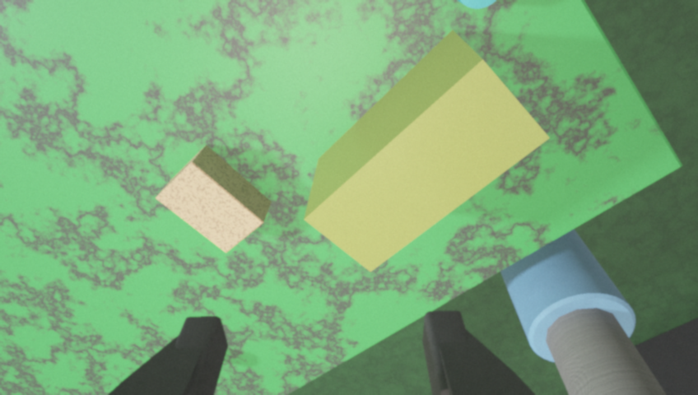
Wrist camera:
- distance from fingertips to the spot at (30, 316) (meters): 0.432
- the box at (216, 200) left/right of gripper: left
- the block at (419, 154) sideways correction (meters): right: 0.045
